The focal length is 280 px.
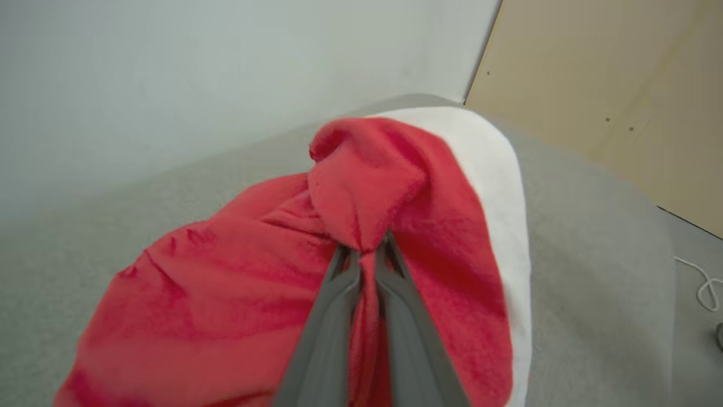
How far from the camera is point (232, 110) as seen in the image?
52.7 centimetres

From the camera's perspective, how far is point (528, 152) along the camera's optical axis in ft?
1.501

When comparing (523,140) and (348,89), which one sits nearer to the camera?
(523,140)

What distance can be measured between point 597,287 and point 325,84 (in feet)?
2.017

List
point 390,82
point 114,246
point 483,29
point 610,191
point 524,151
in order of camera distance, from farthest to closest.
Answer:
point 483,29 > point 390,82 > point 524,151 > point 610,191 > point 114,246

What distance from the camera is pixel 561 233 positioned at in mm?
293

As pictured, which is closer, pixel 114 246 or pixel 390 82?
pixel 114 246

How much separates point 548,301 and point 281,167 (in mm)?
322

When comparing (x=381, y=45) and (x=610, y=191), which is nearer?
(x=610, y=191)

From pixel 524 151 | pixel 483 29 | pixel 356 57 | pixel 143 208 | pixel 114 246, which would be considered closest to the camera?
pixel 114 246

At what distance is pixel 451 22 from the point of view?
2.766ft

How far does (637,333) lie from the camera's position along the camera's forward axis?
207 millimetres

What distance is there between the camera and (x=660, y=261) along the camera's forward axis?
0.885 ft

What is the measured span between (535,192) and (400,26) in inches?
23.00

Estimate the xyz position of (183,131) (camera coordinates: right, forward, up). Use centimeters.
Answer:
(-29.8, 46.1, 11.2)

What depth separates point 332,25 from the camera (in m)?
0.586

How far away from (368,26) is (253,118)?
0.349 m

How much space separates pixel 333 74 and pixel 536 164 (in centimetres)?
47.3

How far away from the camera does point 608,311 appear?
220mm

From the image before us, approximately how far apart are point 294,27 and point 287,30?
1.6cm

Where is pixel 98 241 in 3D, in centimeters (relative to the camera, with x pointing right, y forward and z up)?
(-23.4, 23.9, -3.8)

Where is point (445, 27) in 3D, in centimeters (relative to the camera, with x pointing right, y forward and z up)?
(25.7, 83.8, 52.0)

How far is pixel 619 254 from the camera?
273 mm
